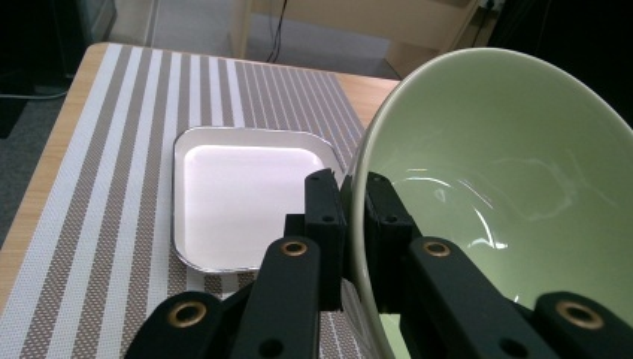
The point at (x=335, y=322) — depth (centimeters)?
22.4 centimeters
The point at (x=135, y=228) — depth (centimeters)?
23.1 centimeters
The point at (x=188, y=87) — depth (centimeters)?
36.9 centimeters
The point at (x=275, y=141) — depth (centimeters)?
32.9 centimeters
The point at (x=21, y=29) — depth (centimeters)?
106.1 centimeters
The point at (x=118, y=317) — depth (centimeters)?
18.9 centimeters
